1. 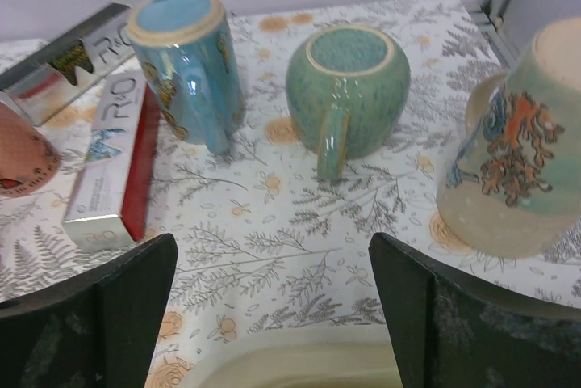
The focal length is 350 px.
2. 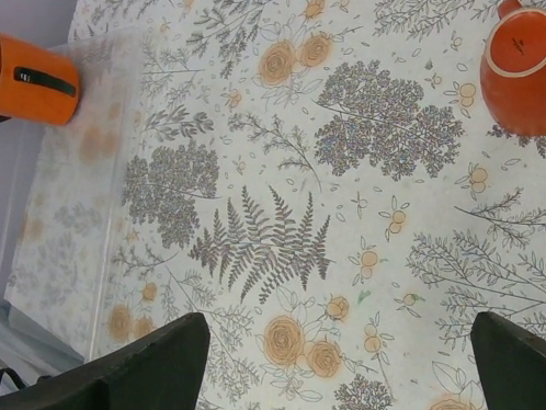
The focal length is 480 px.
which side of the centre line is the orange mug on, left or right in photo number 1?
left

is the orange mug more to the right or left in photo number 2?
right

